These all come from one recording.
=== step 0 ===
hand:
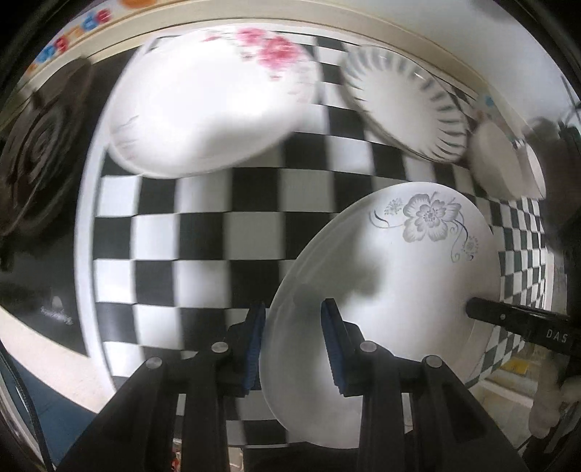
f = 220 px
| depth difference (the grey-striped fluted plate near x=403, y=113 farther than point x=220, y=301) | 4 centimetres |
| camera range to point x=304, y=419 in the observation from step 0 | 12 centimetres |
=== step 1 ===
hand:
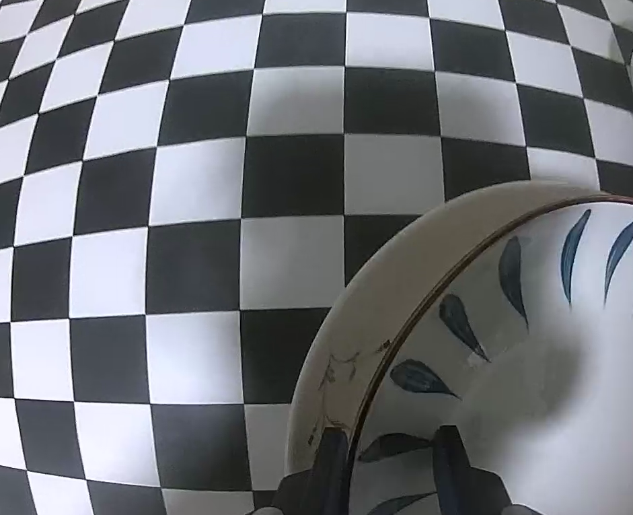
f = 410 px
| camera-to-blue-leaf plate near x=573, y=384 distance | 13 centimetres |
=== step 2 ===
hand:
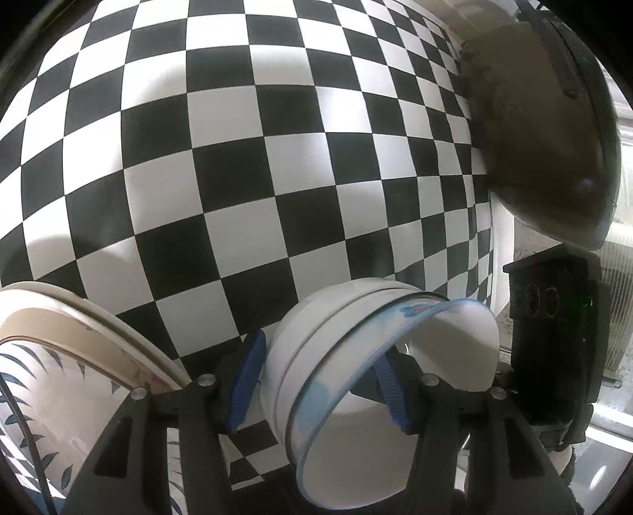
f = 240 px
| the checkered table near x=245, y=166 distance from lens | 13 centimetres |
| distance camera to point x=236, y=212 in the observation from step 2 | 13 centimetres |
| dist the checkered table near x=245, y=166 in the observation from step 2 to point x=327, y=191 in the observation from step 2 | 6 centimetres |
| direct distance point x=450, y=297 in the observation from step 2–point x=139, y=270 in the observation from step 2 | 30 centimetres |
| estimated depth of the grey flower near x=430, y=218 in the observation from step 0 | 14 centimetres |
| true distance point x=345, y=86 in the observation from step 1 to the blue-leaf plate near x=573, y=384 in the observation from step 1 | 17 centimetres |
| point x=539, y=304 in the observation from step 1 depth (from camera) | 13 centimetres |
